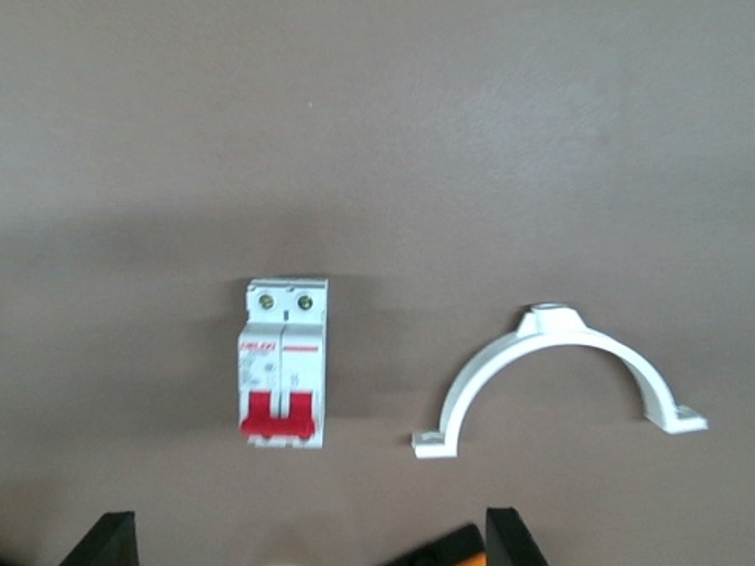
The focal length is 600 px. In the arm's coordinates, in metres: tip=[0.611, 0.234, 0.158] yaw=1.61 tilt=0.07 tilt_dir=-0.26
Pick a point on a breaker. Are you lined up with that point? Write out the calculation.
Breaker: at (283, 336)
Where the gripper would land: (328, 394)
Offset right in the picture ≈ -0.019 m
Offset up in the picture ≈ 0.028 m
Picture right, in the arm's axes = (cos(yaw), sin(yaw)) = (cos(1.61), sin(1.61)) = (-0.039, 0.999)
Picture up, in the arm's axes = (-sin(yaw), cos(yaw)) = (-0.999, -0.039)
Move = offset right · picture right + offset up · picture up = -0.019 · (-0.039, 0.999) + 0.028 · (-0.999, -0.039) = (-0.027, -0.020) m
Target = tip + move = (0.611, 0.234) + (-0.027, -0.020) = (0.584, 0.214) m
Length of the move = √((-0.027)² + (-0.020)²) = 0.034 m
Lined up (within 0.02 m)? 0.034 ≥ 0.02, so no
